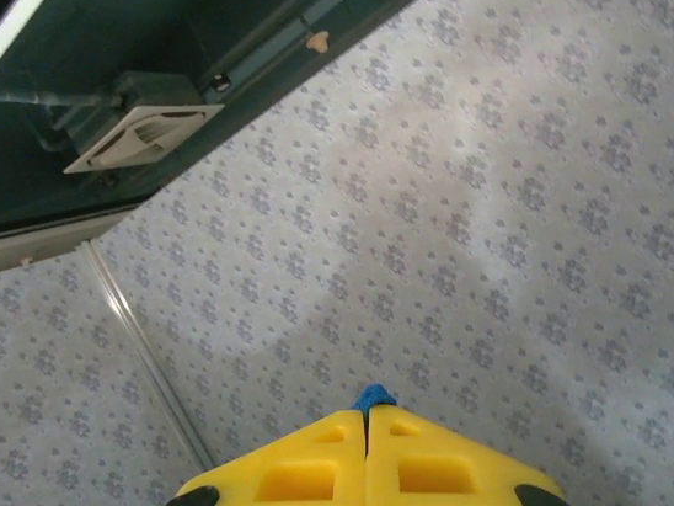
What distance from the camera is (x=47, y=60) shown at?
2.99m

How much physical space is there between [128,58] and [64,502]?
3.31m

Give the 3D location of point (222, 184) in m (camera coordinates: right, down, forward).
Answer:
(-0.204, -0.123, 0.867)

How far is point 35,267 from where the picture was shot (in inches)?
37.72

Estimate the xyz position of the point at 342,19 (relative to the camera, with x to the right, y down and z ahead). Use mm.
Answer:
(45, -1823, 3720)

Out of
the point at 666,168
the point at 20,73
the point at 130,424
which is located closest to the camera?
the point at 666,168

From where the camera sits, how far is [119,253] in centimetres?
101.7

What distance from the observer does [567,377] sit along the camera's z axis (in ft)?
2.28

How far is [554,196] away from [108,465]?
2.952ft

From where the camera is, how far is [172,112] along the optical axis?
3.37 m

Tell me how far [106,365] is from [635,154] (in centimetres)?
99.4

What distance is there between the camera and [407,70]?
68.5cm

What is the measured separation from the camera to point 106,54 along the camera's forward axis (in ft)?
10.72

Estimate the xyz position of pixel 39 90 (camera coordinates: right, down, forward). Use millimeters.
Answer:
(-1752, -960, 2895)

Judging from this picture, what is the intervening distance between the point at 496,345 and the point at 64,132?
3447 millimetres

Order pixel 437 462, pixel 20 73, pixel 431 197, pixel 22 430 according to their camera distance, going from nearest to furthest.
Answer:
pixel 437 462
pixel 431 197
pixel 22 430
pixel 20 73

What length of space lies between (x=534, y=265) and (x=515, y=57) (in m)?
0.29

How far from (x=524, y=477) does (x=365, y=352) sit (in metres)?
0.78

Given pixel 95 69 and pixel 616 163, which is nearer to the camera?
pixel 616 163

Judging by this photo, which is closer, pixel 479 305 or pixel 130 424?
pixel 479 305

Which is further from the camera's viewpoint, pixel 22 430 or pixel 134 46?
pixel 134 46

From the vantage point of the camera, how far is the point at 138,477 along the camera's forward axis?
937 millimetres

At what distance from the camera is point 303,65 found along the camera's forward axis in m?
3.71
